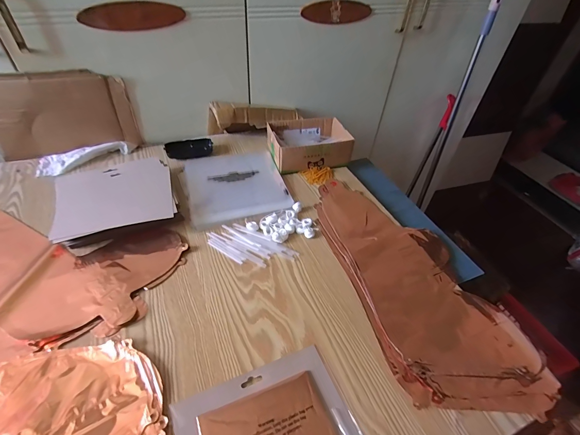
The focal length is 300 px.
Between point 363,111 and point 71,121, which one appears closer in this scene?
point 71,121

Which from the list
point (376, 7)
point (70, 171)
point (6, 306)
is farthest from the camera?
point (376, 7)

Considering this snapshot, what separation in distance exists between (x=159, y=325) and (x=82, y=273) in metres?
0.17

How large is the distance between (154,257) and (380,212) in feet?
1.46

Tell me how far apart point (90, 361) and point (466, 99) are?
62.51 inches

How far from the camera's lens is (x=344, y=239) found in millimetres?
573

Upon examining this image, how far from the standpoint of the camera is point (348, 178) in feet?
2.35

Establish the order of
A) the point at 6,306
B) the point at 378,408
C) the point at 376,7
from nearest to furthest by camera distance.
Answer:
1. the point at 378,408
2. the point at 6,306
3. the point at 376,7

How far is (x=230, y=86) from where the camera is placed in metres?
0.78

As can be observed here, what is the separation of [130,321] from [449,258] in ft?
1.83

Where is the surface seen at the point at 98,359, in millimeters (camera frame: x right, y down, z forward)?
(-247, 183, 390)

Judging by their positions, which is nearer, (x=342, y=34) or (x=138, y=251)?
(x=138, y=251)

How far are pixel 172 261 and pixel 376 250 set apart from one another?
0.36 meters

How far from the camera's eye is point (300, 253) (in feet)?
1.80

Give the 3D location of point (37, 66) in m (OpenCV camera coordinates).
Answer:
(-0.496, -0.296, 0.596)

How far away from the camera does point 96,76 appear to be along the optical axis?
2.113 ft

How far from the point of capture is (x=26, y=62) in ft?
1.92

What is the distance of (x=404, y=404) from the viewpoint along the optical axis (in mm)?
384

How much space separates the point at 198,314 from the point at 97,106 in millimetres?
543

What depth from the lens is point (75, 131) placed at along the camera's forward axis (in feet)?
2.28

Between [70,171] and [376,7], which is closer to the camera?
[70,171]

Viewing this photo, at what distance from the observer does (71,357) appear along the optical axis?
397 mm

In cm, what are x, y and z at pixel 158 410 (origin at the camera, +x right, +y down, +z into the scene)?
(-15.5, 22.8, 35.8)
